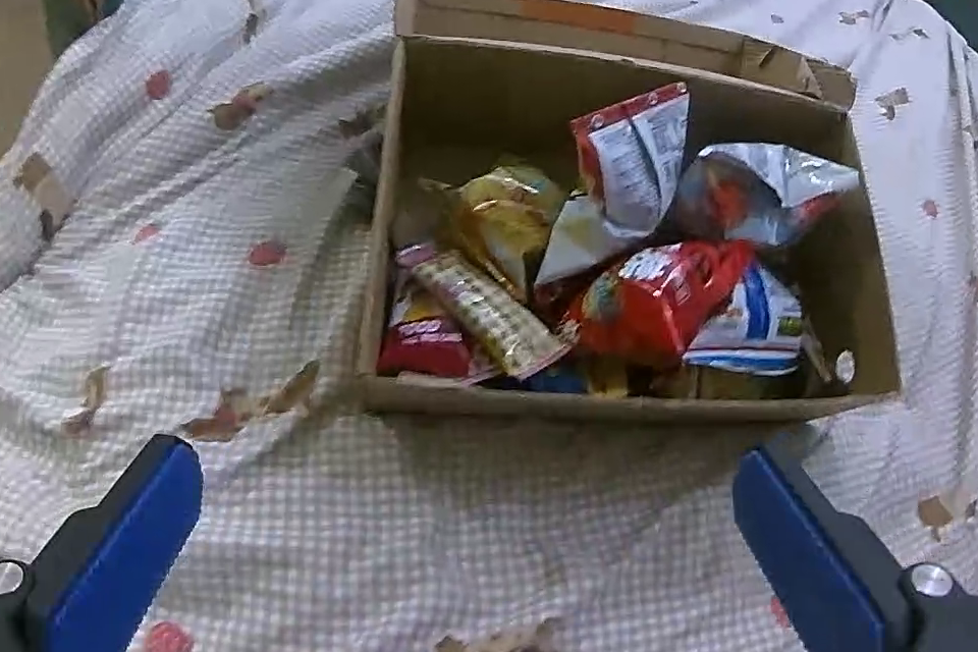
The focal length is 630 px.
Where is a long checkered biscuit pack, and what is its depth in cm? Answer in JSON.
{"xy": [488, 315], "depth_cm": 30.6}
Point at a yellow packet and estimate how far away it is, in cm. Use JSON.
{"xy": [508, 212], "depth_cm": 33.1}
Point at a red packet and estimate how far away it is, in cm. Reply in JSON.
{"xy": [423, 346], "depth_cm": 30.3}
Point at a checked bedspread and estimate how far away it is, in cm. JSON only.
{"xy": [360, 629], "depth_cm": 24.2}
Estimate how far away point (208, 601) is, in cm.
23.9
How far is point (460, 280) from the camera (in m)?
0.318
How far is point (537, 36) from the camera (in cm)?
48.7
